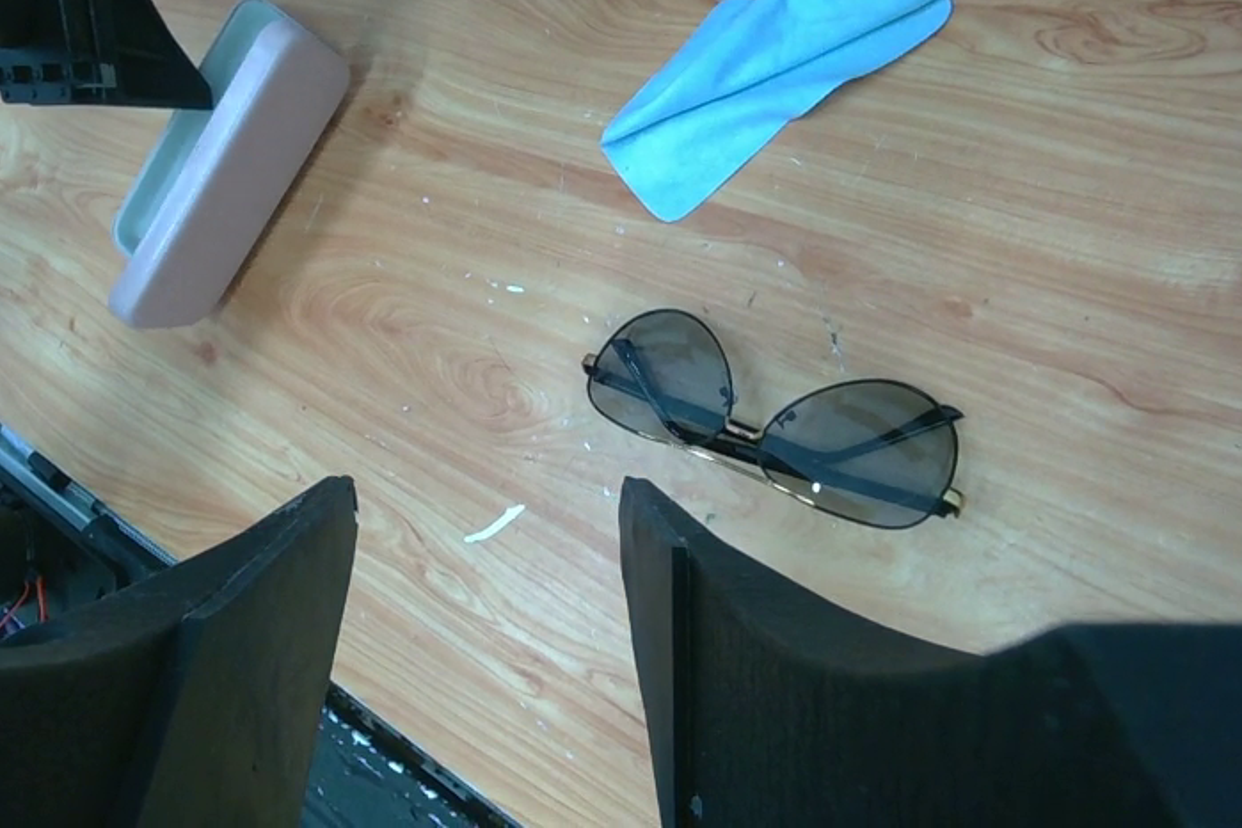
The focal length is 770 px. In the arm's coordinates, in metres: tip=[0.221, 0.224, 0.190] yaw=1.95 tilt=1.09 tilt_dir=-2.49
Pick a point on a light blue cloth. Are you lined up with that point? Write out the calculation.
Light blue cloth: pixel (786, 45)
Spot straight below the gripper: (697, 508)
Offset right in the image ~ 0.044 m
Offset up in the image ~ 0.178 m
Image right, in the arm's axes = (cos(yaw), sin(yaw)) = (cos(1.95), sin(1.95)) = (-0.370, 0.929)
Image up, in the arm's axes = (-sin(yaw), cos(yaw)) = (-0.929, -0.370)
Move = offset right * image right + offset up * image up = 0.044 * (-0.370, 0.929) + 0.178 * (-0.929, -0.370) = (-0.182, -0.025) m
Target = tip + move = (0.221, 0.224) + (-0.182, -0.025) = (0.039, 0.199) m
Length of the move = sqrt((-0.182)**2 + (-0.025)**2) = 0.184 m
Lined up (within 0.02 m)? 0.184 >= 0.02, so no
